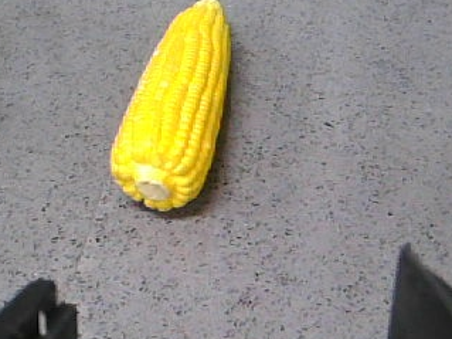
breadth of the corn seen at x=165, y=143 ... 1.9 inches
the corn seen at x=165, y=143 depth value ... 13.6 inches
